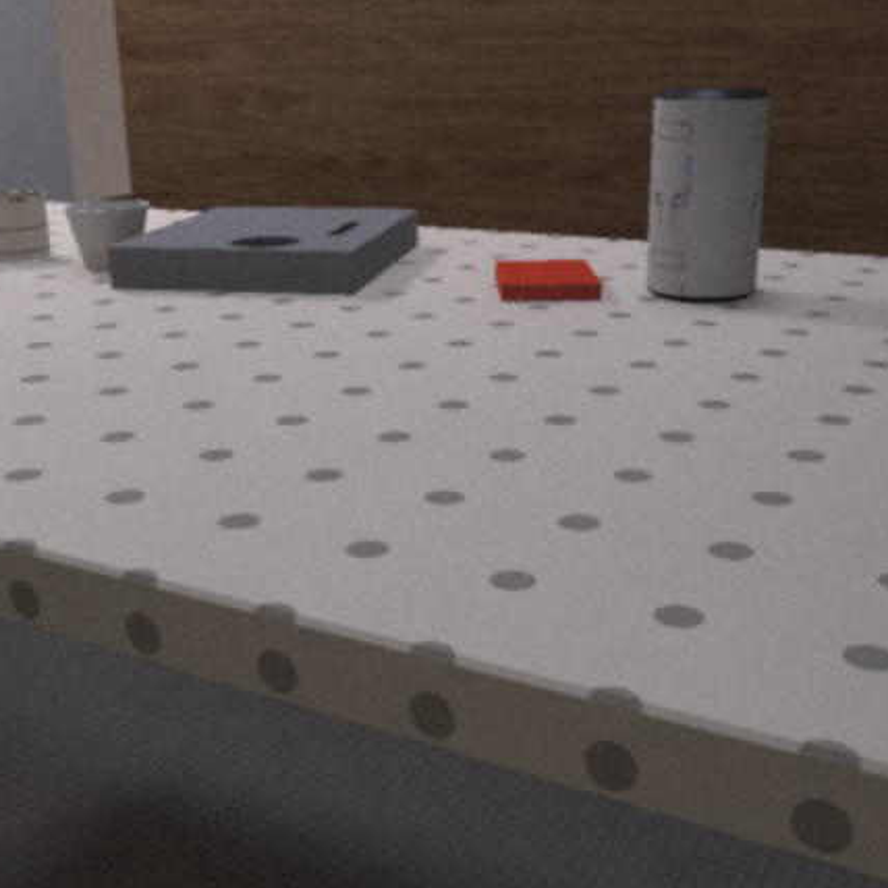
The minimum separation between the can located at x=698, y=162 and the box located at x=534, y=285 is 0.030 meters.
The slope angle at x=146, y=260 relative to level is 90 degrees.
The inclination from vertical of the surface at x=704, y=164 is 0 degrees.
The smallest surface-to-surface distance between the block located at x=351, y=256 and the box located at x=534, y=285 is 0.079 meters.
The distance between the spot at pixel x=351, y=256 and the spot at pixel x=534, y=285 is 0.116 meters.
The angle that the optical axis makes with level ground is 18 degrees.
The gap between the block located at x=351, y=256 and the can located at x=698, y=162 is 0.181 meters.
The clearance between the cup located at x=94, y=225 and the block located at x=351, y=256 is 0.010 meters.
